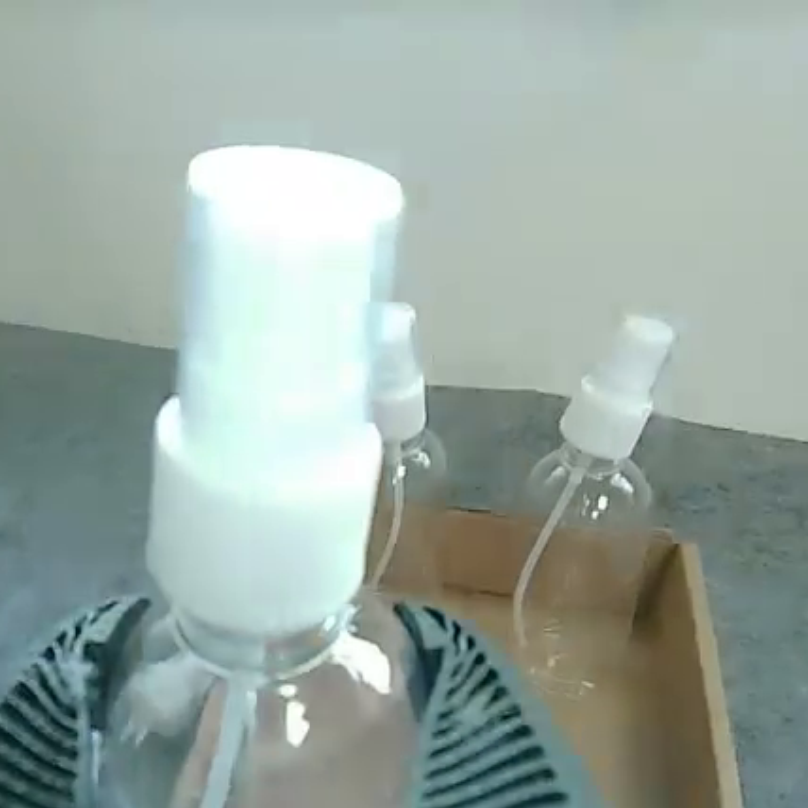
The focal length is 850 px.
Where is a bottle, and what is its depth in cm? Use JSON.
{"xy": [588, 495], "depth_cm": 26.9}
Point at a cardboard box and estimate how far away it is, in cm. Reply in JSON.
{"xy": [650, 731], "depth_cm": 30.0}
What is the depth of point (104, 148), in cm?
51.5
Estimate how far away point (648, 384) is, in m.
0.24
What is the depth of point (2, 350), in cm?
57.7
